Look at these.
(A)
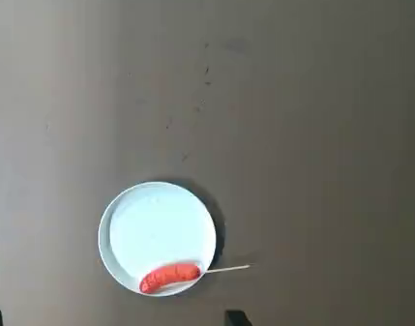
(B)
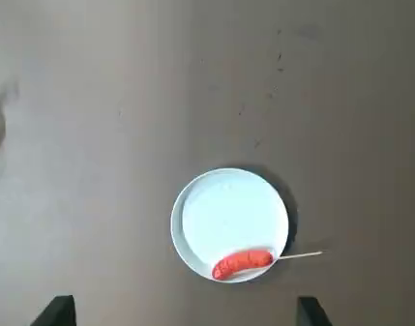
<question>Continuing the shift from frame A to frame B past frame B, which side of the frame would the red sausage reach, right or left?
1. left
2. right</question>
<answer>2. right</answer>
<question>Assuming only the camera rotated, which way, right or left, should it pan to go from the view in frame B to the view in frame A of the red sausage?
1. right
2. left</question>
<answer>1. right</answer>
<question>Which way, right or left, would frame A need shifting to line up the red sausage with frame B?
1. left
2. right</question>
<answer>2. right</answer>
